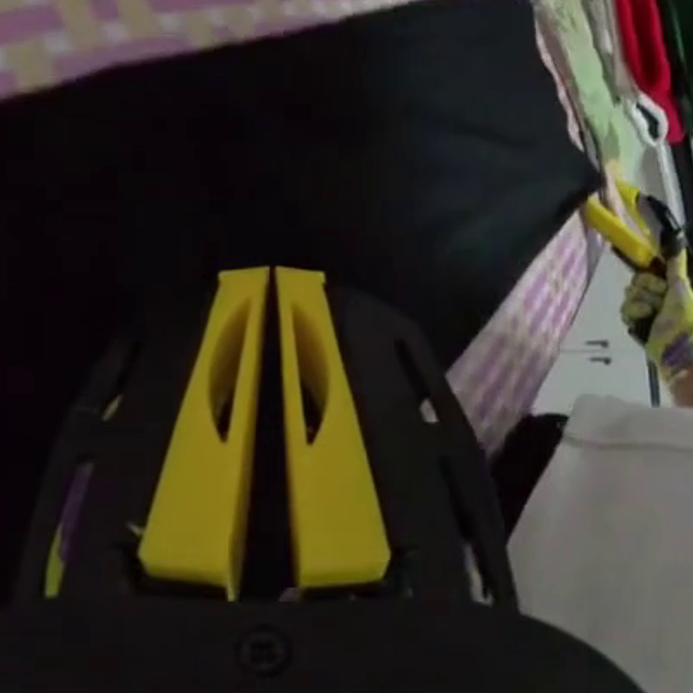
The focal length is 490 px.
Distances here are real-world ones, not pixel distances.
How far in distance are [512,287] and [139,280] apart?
0.322m

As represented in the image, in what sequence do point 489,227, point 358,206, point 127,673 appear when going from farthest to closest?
point 489,227 > point 358,206 > point 127,673

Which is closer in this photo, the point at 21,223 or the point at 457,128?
the point at 21,223

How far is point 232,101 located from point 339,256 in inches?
4.09

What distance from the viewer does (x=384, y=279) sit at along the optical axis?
0.296 metres

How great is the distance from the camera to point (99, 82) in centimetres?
17.7

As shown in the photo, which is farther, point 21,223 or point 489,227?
point 489,227

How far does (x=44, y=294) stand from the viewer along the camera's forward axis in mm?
166

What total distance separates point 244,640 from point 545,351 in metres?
0.514

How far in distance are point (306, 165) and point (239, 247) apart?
0.069m

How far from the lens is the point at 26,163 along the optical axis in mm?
157

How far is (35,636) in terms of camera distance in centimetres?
4.7

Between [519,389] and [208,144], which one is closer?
[208,144]

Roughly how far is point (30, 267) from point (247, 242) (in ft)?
0.341

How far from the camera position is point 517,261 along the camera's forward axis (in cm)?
42.2

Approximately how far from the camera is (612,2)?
25.34 inches

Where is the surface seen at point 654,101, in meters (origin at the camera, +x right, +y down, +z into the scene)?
(0.560, -0.403, 0.698)

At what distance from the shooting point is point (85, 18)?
0.170 meters

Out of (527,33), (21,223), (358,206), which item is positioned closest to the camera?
(21,223)

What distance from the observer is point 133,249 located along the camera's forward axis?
0.629 feet

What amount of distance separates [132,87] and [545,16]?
2.388 ft

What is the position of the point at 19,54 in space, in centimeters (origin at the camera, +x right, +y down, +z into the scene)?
(-13.7, -12.0, 15.0)

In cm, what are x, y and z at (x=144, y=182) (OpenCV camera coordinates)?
(-8.9, -7.1, 19.4)
